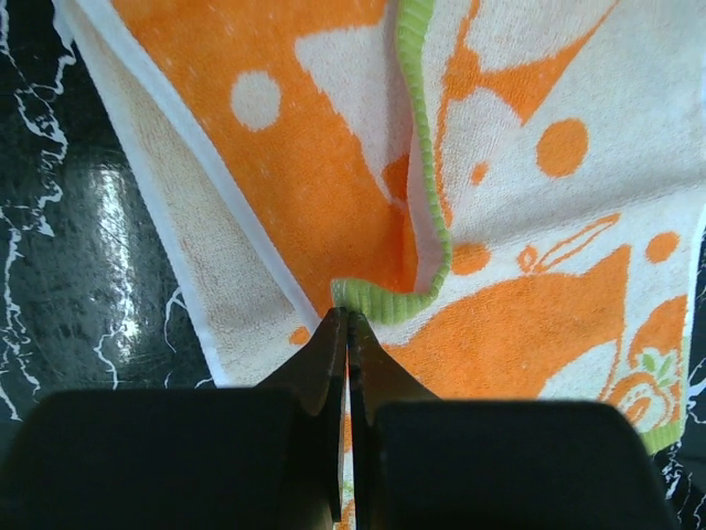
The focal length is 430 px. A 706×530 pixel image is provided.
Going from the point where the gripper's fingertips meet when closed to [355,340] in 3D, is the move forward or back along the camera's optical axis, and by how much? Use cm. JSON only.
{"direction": "back", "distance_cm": 3.7}

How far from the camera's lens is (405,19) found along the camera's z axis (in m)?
0.145

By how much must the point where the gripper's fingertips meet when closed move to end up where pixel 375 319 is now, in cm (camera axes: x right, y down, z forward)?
(0.9, -0.2, 0.2)

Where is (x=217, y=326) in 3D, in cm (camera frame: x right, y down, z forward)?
(-5.2, 2.2, 16.3)

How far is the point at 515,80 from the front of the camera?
16.7 cm

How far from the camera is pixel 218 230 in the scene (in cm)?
15.5

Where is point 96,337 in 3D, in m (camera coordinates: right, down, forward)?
(-0.094, 0.025, 0.156)

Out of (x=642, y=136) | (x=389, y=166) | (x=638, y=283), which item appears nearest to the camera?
(x=389, y=166)

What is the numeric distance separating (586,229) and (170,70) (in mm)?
184

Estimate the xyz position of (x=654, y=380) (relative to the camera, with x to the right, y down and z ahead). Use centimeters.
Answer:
(17.7, 6.6, 25.1)

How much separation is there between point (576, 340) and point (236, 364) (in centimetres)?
17.0

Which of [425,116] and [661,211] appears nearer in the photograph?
[425,116]

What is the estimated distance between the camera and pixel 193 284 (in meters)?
0.157

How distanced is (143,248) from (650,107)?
0.223m

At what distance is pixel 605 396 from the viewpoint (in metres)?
0.240

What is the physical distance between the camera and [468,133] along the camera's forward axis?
6.56 inches

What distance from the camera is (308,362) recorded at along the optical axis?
95 millimetres

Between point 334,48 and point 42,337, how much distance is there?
14.3 centimetres

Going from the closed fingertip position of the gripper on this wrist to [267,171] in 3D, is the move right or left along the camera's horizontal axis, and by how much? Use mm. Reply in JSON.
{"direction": "left", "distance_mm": 28}

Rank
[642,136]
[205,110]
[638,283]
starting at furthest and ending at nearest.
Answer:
[638,283] > [642,136] > [205,110]

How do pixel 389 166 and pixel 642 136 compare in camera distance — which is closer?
pixel 389 166

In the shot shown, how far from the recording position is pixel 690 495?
30.3 centimetres

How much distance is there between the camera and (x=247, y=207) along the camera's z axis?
15.0 centimetres

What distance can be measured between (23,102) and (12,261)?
2.01 inches

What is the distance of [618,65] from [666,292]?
0.123 m

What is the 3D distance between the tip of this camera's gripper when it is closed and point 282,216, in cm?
4.6

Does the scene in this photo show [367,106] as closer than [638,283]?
Yes
